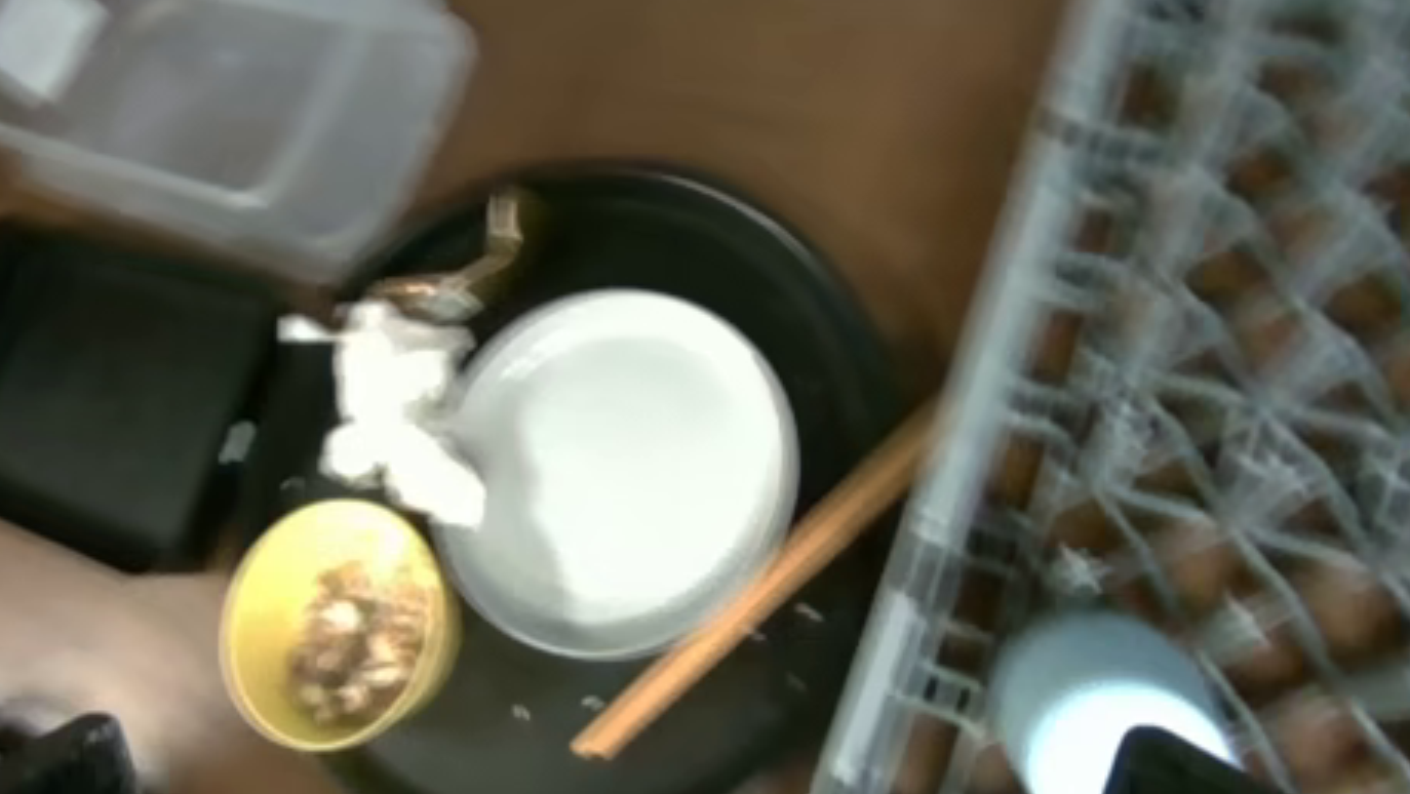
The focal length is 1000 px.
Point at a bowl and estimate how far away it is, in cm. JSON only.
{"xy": [337, 533], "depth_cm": 52.2}
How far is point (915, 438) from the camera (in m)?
0.457
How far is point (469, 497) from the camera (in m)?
0.512
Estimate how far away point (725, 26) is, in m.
0.587
